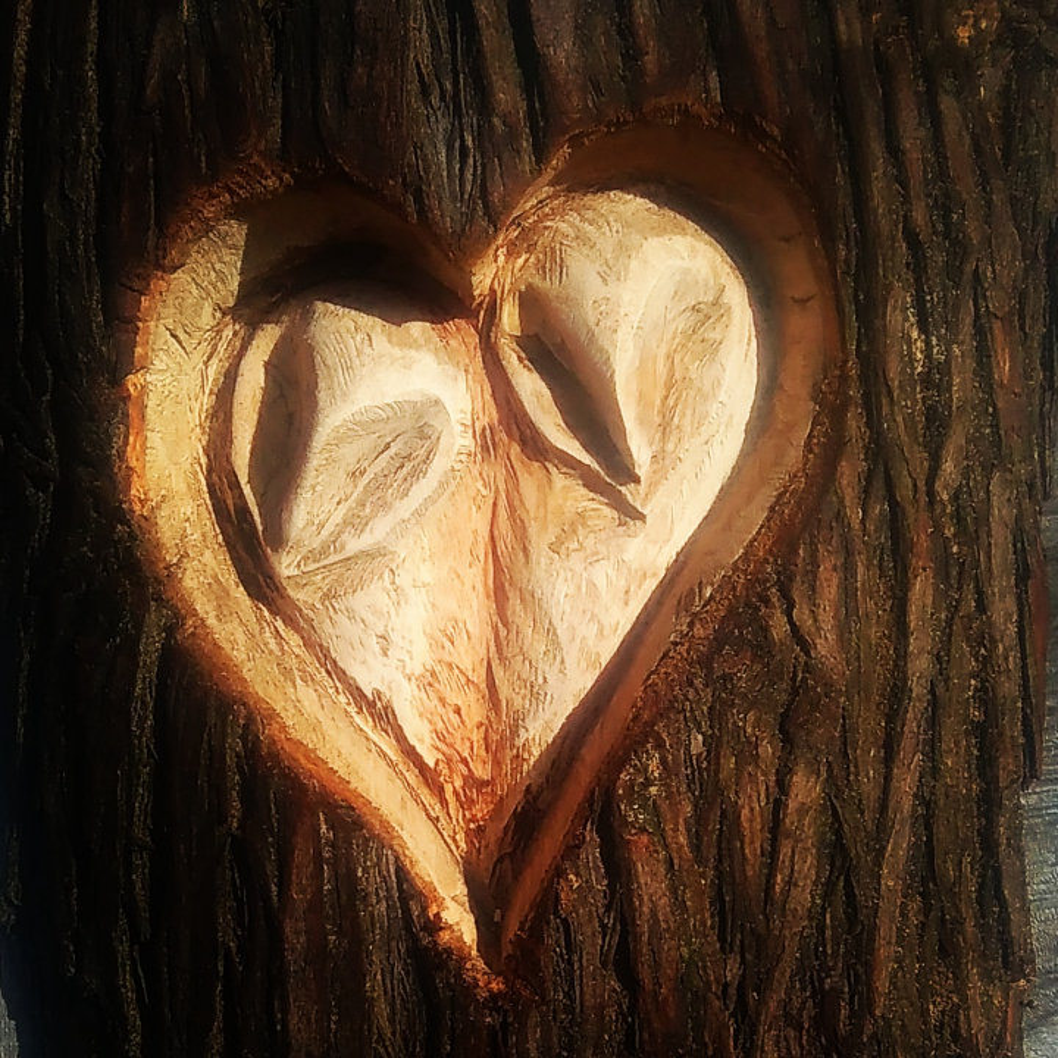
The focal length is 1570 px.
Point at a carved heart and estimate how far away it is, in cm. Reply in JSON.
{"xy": [476, 482], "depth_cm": 46.3}
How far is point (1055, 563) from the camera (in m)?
0.47
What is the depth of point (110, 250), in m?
0.44
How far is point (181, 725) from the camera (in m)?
0.45
